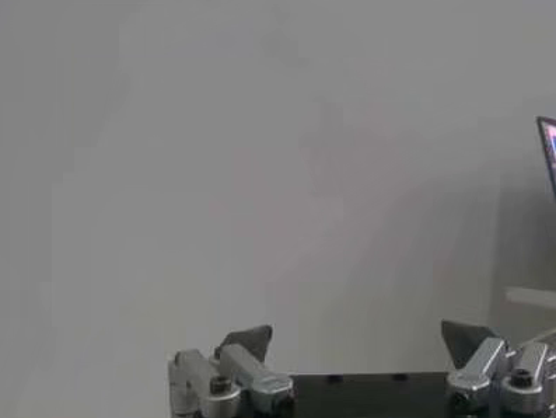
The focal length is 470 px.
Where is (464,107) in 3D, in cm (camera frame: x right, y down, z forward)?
(28.3, -15.5, 68.0)

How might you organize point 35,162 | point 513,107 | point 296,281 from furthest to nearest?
point 513,107, point 296,281, point 35,162

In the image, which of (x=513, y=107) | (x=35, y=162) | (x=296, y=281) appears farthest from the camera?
(x=513, y=107)

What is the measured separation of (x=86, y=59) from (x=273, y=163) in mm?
238

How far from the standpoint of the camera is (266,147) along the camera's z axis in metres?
0.609

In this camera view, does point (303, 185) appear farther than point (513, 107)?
No

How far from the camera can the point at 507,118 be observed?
0.697 meters

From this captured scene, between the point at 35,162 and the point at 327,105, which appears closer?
the point at 35,162

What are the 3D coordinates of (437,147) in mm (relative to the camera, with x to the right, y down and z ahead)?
(236, -90, 665)

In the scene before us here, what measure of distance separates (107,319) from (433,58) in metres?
0.561

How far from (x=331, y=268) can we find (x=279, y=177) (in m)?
0.139

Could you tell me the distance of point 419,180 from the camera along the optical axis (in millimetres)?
655

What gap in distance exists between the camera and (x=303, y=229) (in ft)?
2.011

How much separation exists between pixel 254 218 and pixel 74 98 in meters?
0.239

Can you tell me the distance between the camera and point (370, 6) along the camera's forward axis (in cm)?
65.3

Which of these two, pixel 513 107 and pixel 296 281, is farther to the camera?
pixel 513 107

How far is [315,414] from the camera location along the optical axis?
13.8cm

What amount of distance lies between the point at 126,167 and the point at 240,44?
206mm

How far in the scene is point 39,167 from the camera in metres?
0.549

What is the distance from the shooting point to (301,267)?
61.0 cm

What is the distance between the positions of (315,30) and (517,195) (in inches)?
15.60

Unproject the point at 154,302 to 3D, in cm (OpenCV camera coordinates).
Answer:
(-14.3, 11.0, 56.9)

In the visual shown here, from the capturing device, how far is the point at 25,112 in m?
0.548
